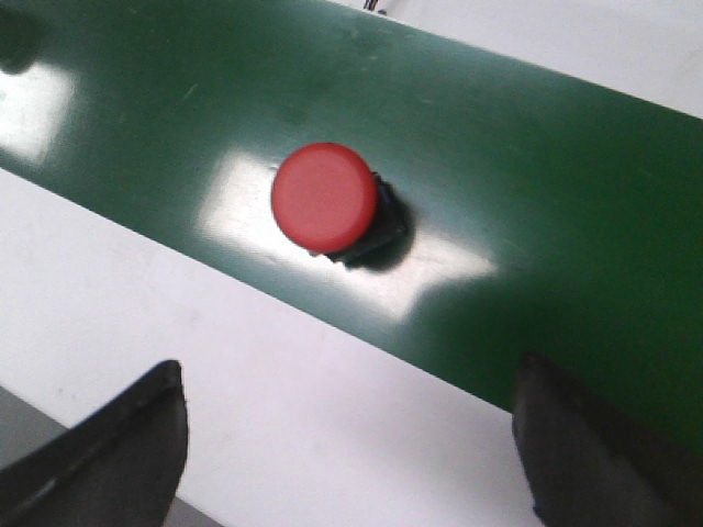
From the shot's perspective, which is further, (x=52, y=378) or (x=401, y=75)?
(x=52, y=378)

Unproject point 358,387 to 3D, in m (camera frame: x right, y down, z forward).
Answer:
(0.006, 0.081, 0.324)

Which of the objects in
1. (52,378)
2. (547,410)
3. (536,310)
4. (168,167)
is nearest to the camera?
(547,410)

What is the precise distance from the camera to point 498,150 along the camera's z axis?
0.249 m

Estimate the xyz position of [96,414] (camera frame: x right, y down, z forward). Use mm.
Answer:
(-40, 26, 87)

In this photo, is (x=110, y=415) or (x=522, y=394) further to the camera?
(x=522, y=394)

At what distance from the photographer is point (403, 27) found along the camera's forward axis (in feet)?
0.864

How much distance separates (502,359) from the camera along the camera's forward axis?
242mm

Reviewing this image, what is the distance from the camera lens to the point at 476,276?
247 mm

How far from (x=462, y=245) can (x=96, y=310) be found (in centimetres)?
25.4

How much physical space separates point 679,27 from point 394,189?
19.3 cm

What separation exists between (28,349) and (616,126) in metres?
0.382

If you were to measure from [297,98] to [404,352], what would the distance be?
0.136m

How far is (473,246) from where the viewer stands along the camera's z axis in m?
0.248

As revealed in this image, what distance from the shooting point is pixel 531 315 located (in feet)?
0.791

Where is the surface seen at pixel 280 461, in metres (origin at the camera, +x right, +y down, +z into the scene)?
(-0.041, 0.128, 0.330)

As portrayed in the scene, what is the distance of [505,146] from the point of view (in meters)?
0.249

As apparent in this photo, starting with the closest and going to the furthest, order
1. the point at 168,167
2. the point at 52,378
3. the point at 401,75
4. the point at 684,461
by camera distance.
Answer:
the point at 684,461, the point at 401,75, the point at 168,167, the point at 52,378

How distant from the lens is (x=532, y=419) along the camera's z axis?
105mm

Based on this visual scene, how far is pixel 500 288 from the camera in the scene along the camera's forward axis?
0.803ft

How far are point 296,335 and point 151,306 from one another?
10.1 cm

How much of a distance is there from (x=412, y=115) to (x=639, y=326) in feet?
0.449

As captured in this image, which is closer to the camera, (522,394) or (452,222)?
(522,394)
